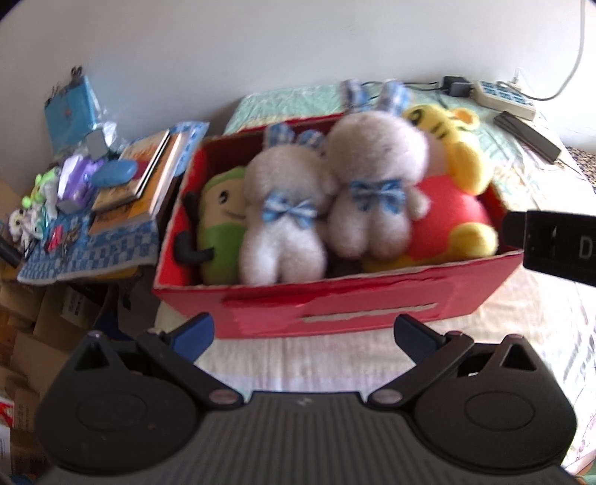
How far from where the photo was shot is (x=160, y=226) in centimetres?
43.1

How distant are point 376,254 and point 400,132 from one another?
3.72 inches

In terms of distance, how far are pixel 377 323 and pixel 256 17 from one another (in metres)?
0.605

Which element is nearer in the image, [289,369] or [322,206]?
[322,206]

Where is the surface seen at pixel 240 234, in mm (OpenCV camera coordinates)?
(-56, -12, 229)

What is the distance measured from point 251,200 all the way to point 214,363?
0.179m

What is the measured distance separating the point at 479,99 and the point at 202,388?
2.224 ft

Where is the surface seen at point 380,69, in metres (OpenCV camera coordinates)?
(0.166, -0.407, 0.522)

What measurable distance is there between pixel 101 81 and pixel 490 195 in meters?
0.870

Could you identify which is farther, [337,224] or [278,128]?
[278,128]

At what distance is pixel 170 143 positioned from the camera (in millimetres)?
524

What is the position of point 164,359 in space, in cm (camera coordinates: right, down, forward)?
(-4.4, 3.4, 7.2)

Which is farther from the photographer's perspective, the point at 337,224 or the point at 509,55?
the point at 509,55

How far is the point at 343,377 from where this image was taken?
0.808 feet

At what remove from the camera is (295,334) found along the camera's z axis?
26.7 centimetres

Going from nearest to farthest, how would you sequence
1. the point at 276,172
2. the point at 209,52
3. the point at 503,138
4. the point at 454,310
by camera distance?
1. the point at 276,172
2. the point at 454,310
3. the point at 503,138
4. the point at 209,52

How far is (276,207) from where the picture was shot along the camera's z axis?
201mm

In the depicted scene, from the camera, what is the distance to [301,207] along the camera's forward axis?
0.206 metres

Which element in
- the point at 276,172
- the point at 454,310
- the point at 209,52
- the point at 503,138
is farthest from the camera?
the point at 209,52

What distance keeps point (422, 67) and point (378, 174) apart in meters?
0.537

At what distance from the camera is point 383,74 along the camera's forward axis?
534 millimetres

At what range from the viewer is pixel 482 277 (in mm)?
179

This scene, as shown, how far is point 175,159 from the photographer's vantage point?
0.501 meters
